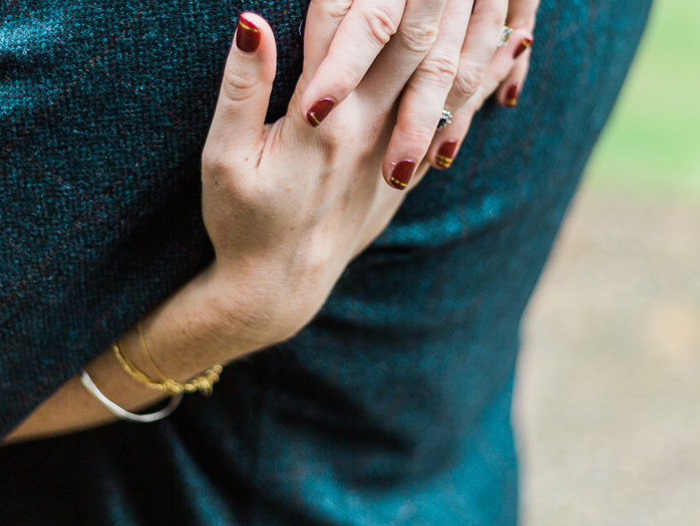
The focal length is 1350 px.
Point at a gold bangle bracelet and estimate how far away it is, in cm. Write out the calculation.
Location: (168, 383)
Endpoints: (116, 359), (214, 385)
Span in the image = √((214 − 116)² + (385 − 359)²) = 101 px
Physical span ≈ 4.1 cm
Distance = focal length × physical span ÷ span in the image = 1350 × 4.1 ÷ 101 = 54.8 cm
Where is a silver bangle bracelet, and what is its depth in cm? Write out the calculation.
Location: (124, 412)
Endpoints: (82, 383), (168, 416)
Span in the image = √((168 − 82)² + (416 − 383)²) = 92 px
Physical span ≈ 3.7 cm
Distance = focal length × physical span ÷ span in the image = 1350 × 3.7 ÷ 92 = 54.3 cm
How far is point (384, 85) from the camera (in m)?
0.481
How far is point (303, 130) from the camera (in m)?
0.465
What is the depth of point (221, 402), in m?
0.582
